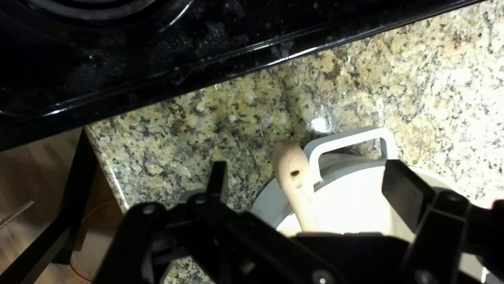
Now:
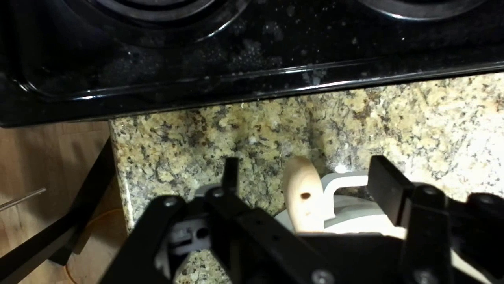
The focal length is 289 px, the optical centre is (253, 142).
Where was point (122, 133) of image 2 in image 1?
[101, 136]
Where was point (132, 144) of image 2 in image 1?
[114, 145]
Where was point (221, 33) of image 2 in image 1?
[181, 19]
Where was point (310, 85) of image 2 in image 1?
[280, 58]
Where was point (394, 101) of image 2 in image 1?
[361, 56]
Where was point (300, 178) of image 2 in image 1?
[287, 159]
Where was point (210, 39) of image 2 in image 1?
[172, 28]
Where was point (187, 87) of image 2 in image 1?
[159, 82]
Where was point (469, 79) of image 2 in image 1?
[427, 21]
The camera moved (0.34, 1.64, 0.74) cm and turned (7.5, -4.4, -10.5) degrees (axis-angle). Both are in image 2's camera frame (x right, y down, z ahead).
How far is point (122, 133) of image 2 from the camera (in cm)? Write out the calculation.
In image 1: (101, 136)
Lens distortion: small
Without the rotation = (101, 136) rotated by (-7.5, 4.4, 10.5) degrees = (128, 149)
Parallax in y = 149 - 133 = 16 px
Pixels from centre = 149 - 142 = 7 px
Depth = (focal length * move down - pixels from centre * move ahead) / parallax = (289 * 1.64 - 7 * 0.74) / 16 = (473.96 - 5.18) / 16 = 468.78 / 16 = 29.3 cm
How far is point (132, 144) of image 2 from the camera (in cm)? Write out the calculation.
In image 1: (114, 145)
Lens distortion: small
Without the rotation = (114, 145) rotated by (-7.5, 4.4, 10.5) degrees = (138, 159)
Parallax in y = 159 - 144 = 15 px
Pixels from centre = 159 - 142 = 17 px
Depth = (focal length * move down - pixels from centre * move ahead) / parallax = (289 * 1.64 - 17 * 0.74) / 15 = (473.96 - 12.58) / 15 = 461.38 / 15 = 30.8 cm
